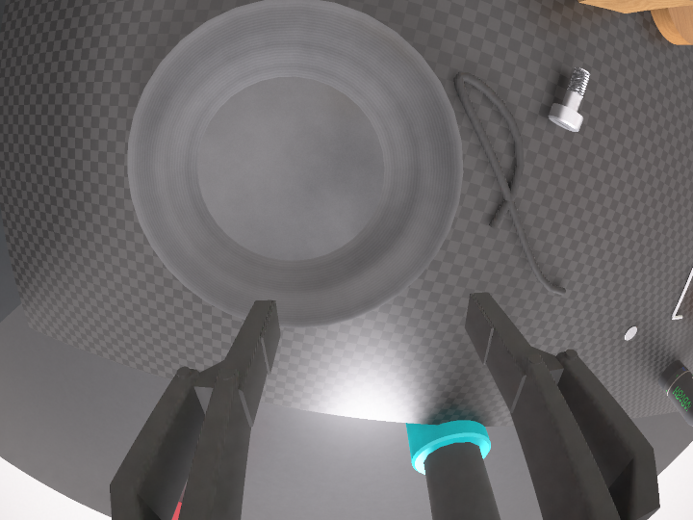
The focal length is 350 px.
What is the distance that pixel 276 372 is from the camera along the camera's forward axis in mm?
288

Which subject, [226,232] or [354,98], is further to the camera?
[226,232]

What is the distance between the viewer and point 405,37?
17.5 cm

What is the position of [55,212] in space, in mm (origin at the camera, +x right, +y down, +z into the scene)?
(-247, -40, 220)

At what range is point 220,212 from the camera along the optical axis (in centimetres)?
22.0

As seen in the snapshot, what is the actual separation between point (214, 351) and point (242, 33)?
24.5cm

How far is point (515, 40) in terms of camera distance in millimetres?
171

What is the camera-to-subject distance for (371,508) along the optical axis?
2.023m

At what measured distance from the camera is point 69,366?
1.445 metres

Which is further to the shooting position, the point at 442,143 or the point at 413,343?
the point at 413,343

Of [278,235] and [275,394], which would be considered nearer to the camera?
[278,235]

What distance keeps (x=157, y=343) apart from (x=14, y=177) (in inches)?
8.20

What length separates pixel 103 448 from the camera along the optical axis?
1.826 metres

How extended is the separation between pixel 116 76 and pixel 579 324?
427 mm

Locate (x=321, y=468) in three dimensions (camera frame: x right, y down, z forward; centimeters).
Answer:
(-14.1, 119.4, 174.0)

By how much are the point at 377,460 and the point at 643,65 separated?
1987 millimetres

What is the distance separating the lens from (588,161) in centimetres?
20.4
